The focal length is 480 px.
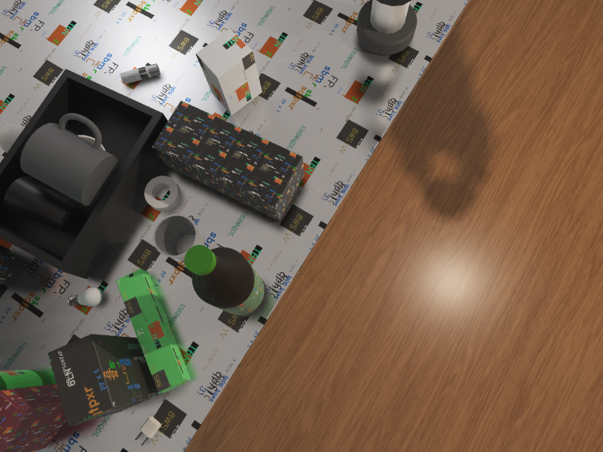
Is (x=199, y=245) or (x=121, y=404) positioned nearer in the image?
(x=199, y=245)

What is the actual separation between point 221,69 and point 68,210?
339 millimetres

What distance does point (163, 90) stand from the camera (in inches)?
35.20

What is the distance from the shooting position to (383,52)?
0.88 metres

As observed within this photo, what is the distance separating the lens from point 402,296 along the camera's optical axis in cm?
142.5

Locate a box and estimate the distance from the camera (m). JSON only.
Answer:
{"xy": [153, 331], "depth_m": 0.742}

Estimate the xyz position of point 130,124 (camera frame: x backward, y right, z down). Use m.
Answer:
(-0.875, -0.315, -0.186)

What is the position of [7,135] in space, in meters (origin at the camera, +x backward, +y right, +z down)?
(-0.820, -0.506, -0.155)

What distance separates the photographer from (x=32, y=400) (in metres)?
0.64

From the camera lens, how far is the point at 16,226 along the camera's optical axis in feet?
2.73

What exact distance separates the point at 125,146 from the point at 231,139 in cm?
22.6

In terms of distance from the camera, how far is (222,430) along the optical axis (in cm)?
134.9

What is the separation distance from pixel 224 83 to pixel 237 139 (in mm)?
96

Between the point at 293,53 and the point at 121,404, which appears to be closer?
the point at 121,404

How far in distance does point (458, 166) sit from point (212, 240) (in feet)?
3.25

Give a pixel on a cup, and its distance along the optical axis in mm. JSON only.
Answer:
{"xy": [176, 236], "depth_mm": 798}

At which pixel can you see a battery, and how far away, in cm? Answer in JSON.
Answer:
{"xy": [140, 74], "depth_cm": 88.4}

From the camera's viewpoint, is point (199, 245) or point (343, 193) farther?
point (343, 193)

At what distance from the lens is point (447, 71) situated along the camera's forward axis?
5.292 feet

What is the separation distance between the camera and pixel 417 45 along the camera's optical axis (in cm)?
89.6
